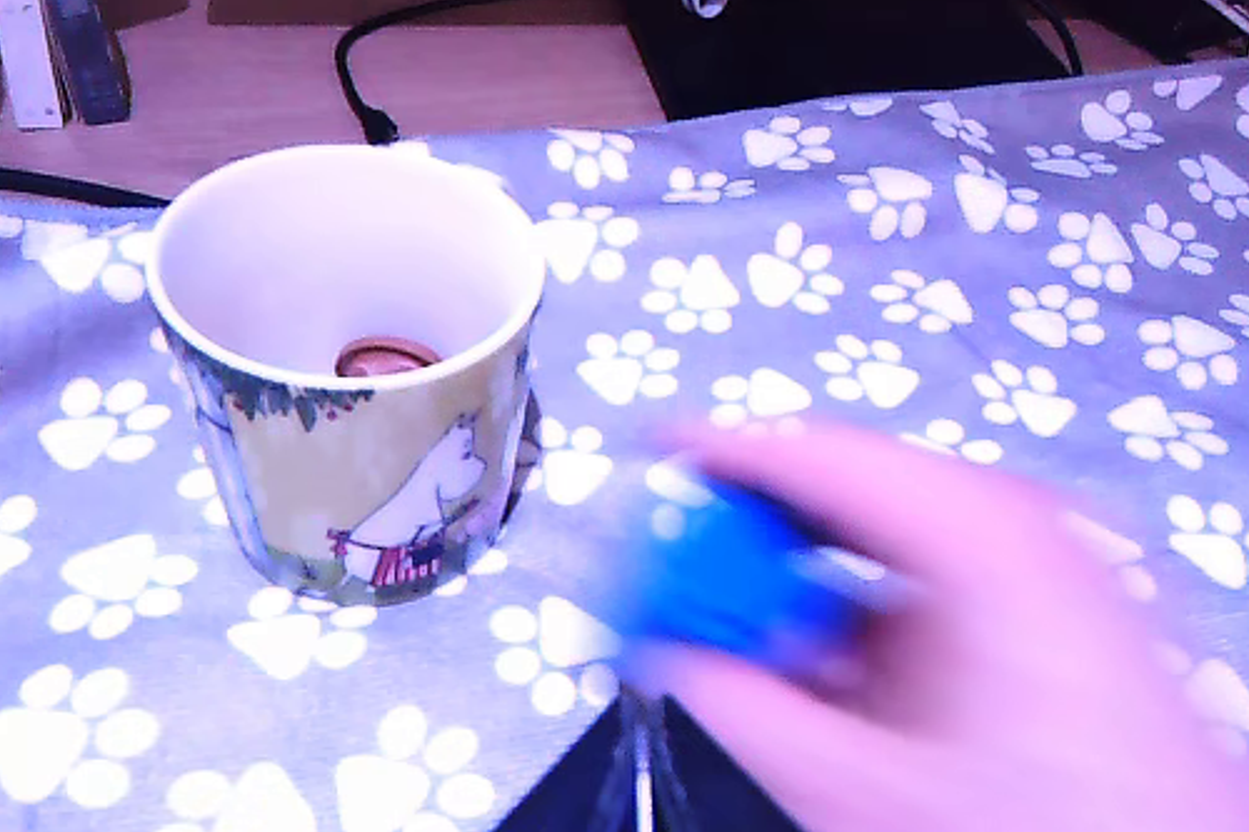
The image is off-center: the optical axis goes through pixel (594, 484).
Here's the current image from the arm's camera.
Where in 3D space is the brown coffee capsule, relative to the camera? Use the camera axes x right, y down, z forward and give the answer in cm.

(-5.8, -3.4, 29.5)

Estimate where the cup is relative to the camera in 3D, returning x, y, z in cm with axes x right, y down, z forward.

(-7.1, -5.4, 27.8)

